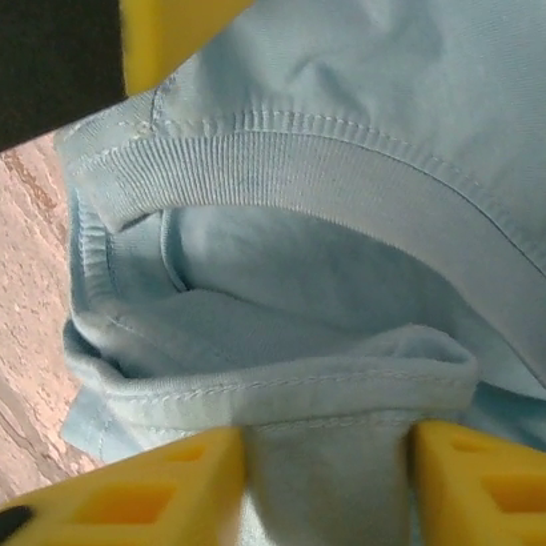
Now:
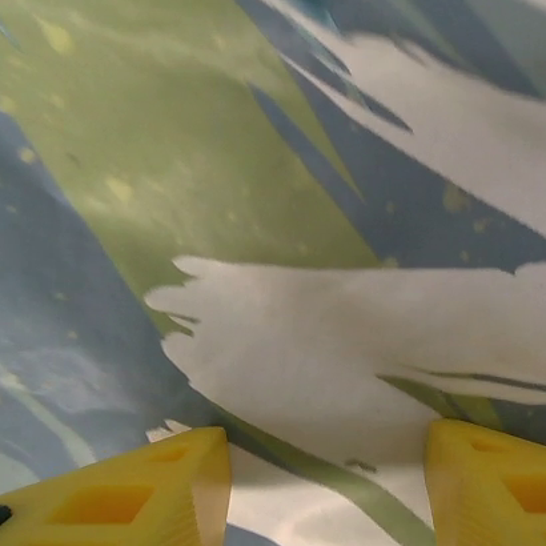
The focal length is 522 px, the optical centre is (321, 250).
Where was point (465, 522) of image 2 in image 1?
on the gripper
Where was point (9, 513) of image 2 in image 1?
on the gripper
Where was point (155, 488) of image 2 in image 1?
on the gripper
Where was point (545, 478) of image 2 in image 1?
on the gripper
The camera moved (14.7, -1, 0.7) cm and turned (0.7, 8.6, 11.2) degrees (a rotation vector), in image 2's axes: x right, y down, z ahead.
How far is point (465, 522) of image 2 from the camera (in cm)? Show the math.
In image 1: it moves with the camera, so can't triangulate
Depth ~ 7.0 cm
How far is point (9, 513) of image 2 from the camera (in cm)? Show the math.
In image 1: it moves with the camera, so can't triangulate
Depth ~ 6.4 cm
